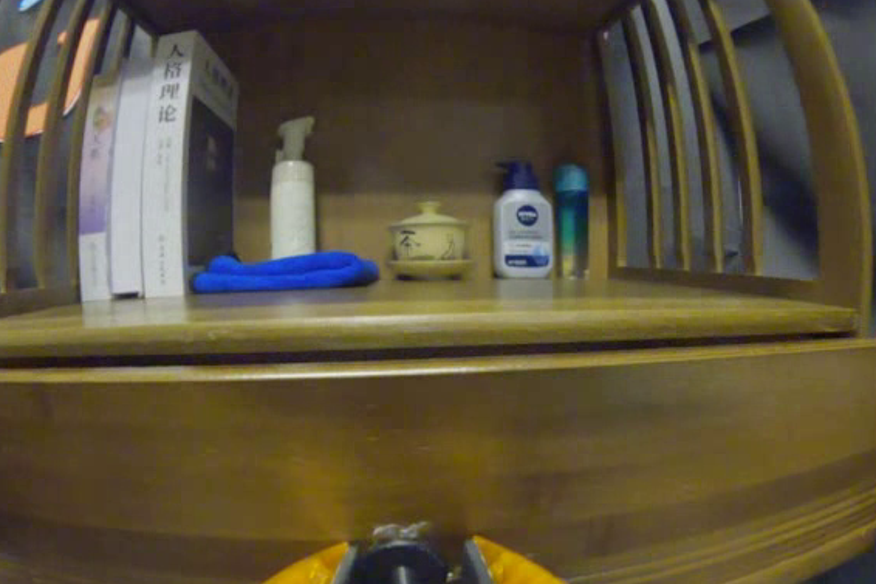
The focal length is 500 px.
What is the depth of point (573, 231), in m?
0.51
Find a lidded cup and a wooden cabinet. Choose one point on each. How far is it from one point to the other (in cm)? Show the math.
Lidded cup: pixel (429, 240), depth ~ 44.1 cm
Wooden cabinet: pixel (404, 172), depth ~ 49.9 cm
Gap in the image plane ~ 10.5 cm
Depth gap = 49.9 - 44.1 = 5.8 cm
Straight-line distance = sqrt(gap in the image plane**2 + depth gap**2) = sqrt(10.5**2 + 5.8**2) = 12.0 cm
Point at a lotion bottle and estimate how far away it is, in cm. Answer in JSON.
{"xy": [523, 225], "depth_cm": 48.2}
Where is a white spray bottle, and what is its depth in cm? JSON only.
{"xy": [293, 191], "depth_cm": 44.5}
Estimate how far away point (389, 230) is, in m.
0.46
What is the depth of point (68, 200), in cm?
32.4
